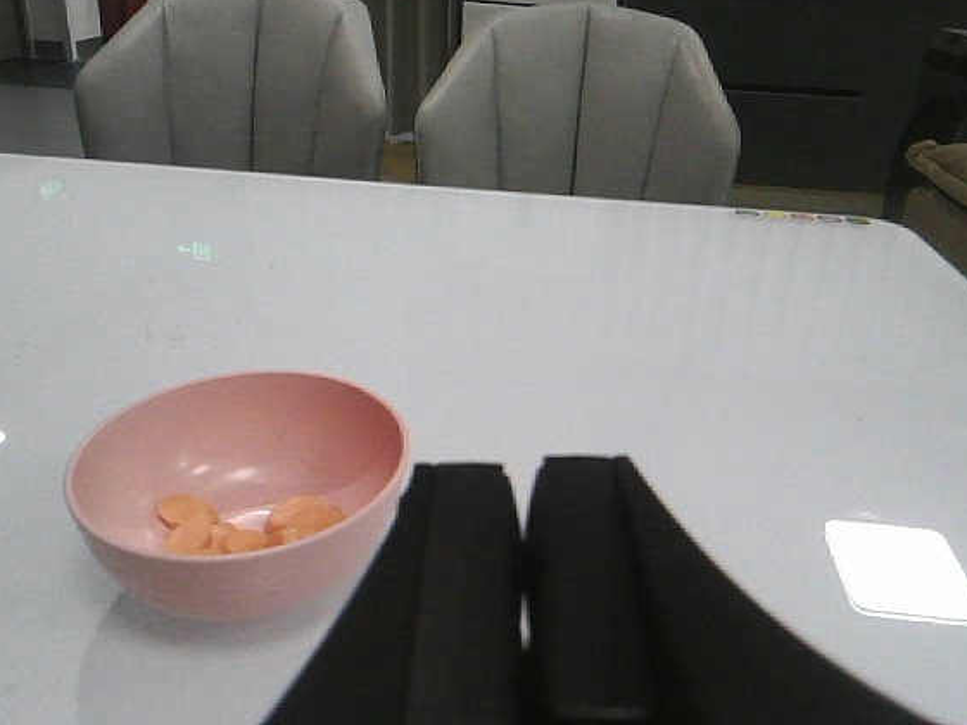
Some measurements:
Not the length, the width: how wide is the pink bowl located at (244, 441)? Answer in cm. 12.5 cm, roughly.
